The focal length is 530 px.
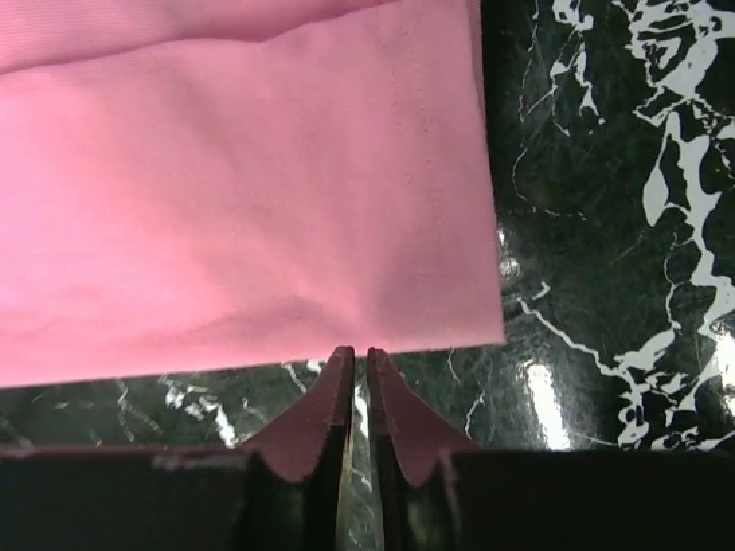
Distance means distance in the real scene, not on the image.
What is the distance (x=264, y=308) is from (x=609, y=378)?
0.381 ft

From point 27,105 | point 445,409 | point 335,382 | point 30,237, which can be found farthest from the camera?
point 445,409

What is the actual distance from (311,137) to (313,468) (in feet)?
0.304

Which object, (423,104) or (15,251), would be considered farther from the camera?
(15,251)

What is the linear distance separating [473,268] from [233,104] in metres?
0.079

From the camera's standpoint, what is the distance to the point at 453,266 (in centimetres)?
15.2

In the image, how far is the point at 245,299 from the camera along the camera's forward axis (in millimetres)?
165

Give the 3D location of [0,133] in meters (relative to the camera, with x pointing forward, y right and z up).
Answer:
(0.145, -0.102, 0.039)

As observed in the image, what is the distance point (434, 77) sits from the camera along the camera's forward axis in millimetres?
130

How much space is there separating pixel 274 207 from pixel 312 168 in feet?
0.053

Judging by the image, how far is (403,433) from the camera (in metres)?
0.086

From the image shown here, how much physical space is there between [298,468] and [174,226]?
10.6 cm

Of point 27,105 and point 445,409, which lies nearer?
point 27,105

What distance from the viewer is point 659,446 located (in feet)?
0.630

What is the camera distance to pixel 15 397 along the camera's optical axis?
0.200 meters

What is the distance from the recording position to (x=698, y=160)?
5.43 inches

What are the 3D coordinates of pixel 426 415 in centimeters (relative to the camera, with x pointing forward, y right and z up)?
(9.6, 1.1, -2.6)

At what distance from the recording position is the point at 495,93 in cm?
13.4

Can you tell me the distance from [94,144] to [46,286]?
0.055m

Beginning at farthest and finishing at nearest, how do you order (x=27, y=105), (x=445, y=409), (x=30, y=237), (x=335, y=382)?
(x=445, y=409)
(x=30, y=237)
(x=27, y=105)
(x=335, y=382)

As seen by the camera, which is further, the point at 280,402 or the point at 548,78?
the point at 280,402

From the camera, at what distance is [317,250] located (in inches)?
6.08

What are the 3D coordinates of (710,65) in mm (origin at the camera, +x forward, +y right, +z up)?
(127, 82, 51)
